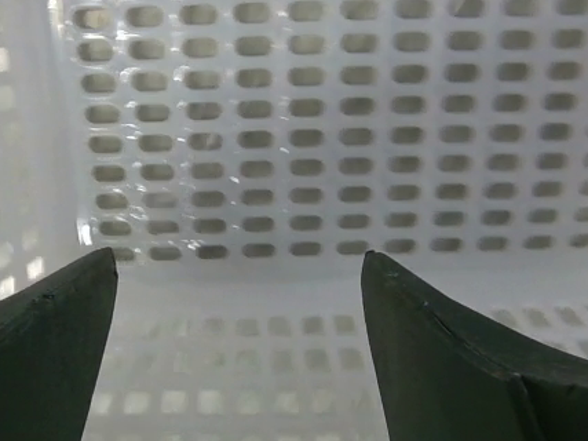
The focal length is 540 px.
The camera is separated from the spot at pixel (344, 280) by 18.4 centimetres.
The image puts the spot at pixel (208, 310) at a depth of 18.4 centimetres.
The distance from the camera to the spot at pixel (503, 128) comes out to 18.0 centimetres.
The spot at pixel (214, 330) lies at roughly 18.7 centimetres from the camera.
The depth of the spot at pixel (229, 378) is 19.3 centimetres.
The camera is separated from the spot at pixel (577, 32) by 17.2 centimetres.
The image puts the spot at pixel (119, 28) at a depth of 15.9 centimetres.
